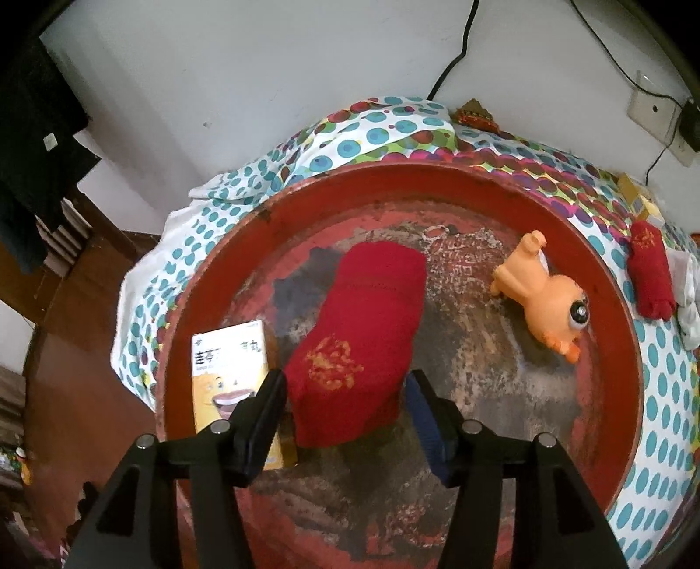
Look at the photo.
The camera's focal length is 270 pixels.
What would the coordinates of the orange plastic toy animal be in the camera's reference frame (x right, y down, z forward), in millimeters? [119, 1, 118]
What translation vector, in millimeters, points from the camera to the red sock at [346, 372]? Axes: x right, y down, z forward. [0, 30, 111]
